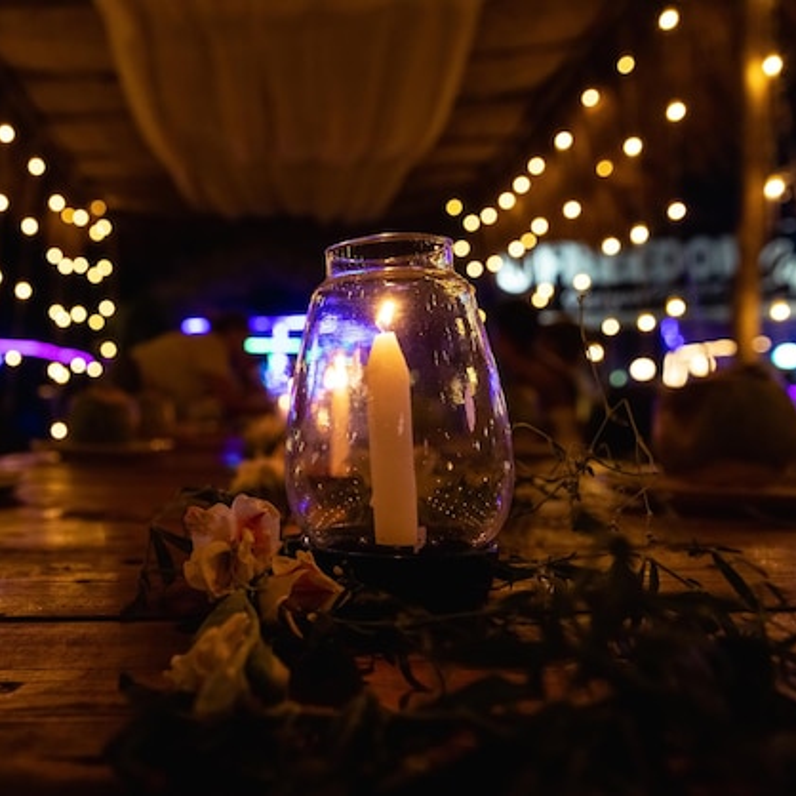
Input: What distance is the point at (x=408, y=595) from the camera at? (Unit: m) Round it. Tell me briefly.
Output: 0.65 m or so.
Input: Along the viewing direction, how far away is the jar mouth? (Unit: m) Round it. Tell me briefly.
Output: About 0.74 m from the camera.
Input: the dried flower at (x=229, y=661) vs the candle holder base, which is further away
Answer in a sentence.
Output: The candle holder base, it's more distant.
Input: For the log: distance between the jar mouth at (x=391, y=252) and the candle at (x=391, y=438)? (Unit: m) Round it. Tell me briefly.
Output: 0.15 m
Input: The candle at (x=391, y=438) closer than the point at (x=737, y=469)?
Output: yes
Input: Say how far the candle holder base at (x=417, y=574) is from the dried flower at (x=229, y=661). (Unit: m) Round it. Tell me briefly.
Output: roughly 0.17 m
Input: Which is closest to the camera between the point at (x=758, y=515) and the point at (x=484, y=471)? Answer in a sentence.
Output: The point at (x=484, y=471) is nearer the lens.
